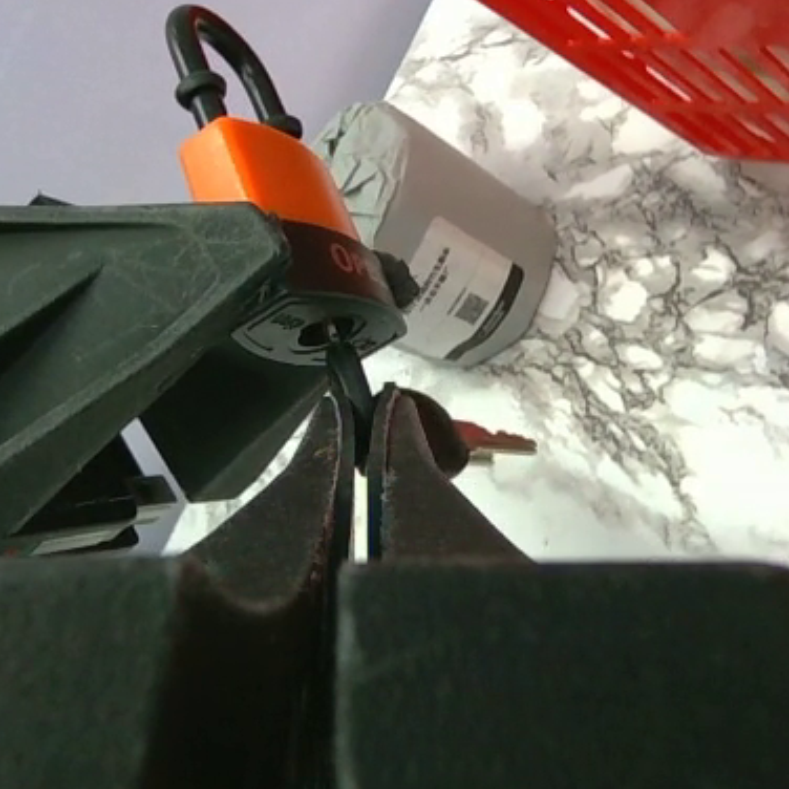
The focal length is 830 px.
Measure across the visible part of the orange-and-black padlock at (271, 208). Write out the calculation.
Physical size ≈ 7.8 cm
Opposite edges: (191, 7), (326, 346)
Size in pixels = sqrt((326 - 191)^2 + (346 - 7)^2) = 365 px
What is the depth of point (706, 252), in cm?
37.2
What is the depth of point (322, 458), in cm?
11.2
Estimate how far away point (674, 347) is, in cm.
36.5
